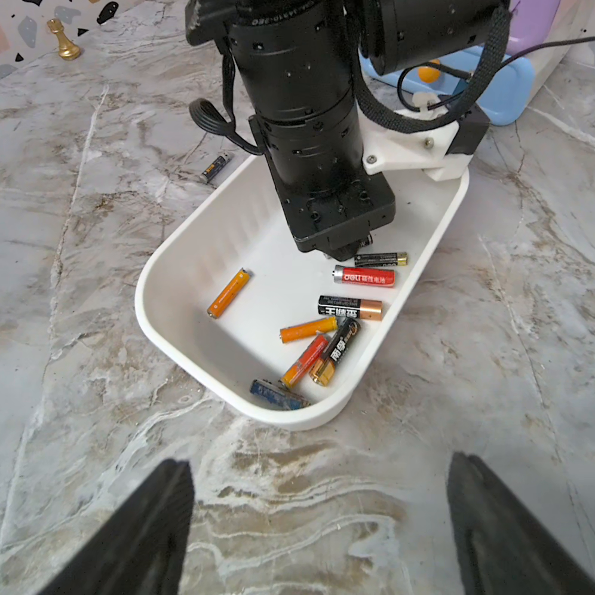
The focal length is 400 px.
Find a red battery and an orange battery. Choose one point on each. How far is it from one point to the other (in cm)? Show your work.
Red battery: at (359, 276), depth ≈ 31.9 cm
Orange battery: at (241, 278), depth ≈ 32.9 cm
Offset in the image plane ≈ 9.6 cm
Depth offset = 32.9 - 31.9 = 1.0 cm
Total distance = sqrt(offset in the image plane^2 + depth offset^2) = sqrt(9.6^2 + 1.0^2) = 9.7 cm
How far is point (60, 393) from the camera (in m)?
0.298
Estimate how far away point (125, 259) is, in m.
0.364
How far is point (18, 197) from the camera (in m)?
0.422
